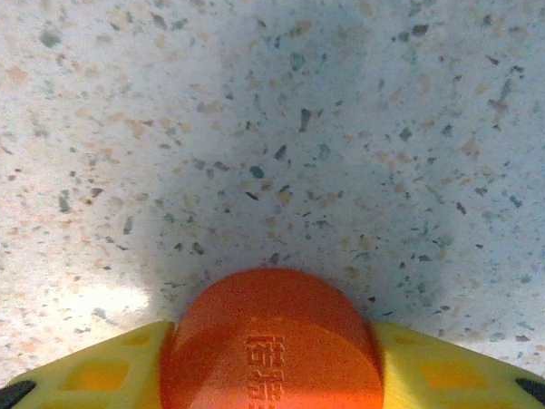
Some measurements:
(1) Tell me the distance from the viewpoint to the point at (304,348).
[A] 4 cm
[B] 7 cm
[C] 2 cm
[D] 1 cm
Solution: B
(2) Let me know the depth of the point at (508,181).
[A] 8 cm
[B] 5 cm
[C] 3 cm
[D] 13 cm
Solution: A
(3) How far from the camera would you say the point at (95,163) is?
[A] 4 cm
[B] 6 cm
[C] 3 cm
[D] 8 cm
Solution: D
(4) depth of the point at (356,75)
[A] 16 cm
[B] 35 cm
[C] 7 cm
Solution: C
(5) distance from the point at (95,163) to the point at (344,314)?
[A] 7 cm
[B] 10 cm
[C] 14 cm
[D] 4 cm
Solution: A
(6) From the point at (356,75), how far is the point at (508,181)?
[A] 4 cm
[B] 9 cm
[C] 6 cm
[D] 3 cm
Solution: A
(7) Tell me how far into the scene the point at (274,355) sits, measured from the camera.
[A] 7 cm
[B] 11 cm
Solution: A
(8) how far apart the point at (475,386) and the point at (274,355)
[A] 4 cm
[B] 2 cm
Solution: A
